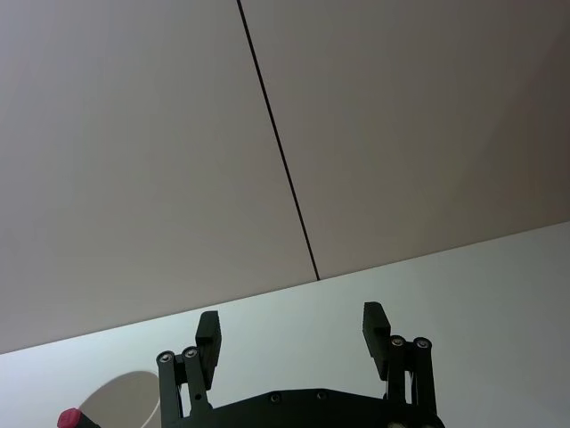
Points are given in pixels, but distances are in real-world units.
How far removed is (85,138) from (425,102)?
0.473m

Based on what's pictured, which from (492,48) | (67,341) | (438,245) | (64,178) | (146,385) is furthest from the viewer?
(67,341)

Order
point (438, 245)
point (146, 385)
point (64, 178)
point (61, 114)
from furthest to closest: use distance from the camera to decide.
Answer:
1. point (438, 245)
2. point (64, 178)
3. point (61, 114)
4. point (146, 385)

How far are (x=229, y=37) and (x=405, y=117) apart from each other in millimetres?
255

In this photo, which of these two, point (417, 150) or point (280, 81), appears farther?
point (417, 150)

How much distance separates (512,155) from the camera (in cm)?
50.0

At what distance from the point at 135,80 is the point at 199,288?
1.109 feet

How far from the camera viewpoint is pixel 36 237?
56.1 cm

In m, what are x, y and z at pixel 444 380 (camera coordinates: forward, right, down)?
(0.379, 0.176, 0.181)

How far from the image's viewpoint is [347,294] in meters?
0.541

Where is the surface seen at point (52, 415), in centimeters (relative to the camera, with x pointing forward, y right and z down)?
(48.5, -32.2, 28.1)

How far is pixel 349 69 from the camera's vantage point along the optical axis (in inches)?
17.86

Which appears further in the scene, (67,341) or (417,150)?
(67,341)

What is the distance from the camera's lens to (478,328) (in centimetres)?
42.5

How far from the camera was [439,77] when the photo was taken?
456 millimetres

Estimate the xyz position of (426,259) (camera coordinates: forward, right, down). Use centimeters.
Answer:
(56.3, 23.0, 7.2)

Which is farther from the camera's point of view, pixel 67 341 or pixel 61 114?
pixel 67 341

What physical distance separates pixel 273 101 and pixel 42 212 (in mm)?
399

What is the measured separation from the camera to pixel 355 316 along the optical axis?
496mm

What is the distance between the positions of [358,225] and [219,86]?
28.8 centimetres

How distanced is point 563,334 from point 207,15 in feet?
1.833

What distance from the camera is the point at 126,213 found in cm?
54.2

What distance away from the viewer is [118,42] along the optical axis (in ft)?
1.449
